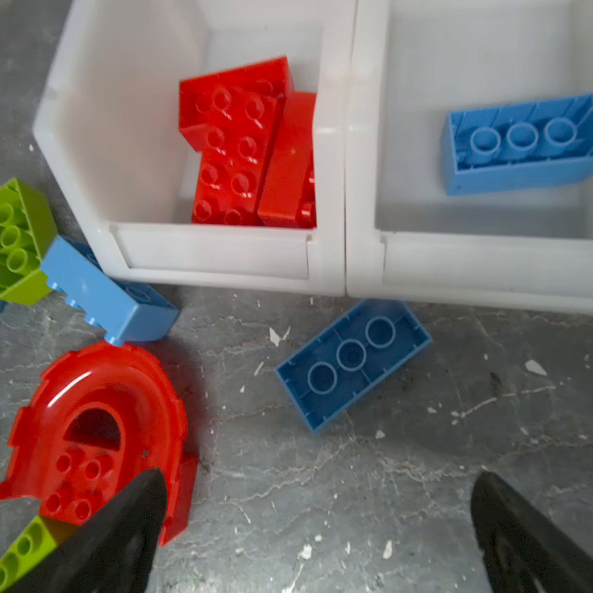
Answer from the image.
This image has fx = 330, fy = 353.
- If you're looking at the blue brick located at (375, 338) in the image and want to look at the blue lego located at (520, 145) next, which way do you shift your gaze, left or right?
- Right.
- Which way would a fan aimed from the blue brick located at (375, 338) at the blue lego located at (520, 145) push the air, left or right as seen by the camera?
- Right.
